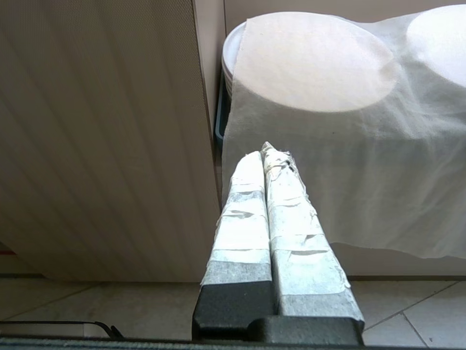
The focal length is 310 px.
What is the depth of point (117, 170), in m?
0.399
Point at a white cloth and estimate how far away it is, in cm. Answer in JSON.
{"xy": [418, 148], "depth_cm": 37.2}
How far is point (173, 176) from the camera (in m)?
0.404
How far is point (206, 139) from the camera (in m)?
0.351
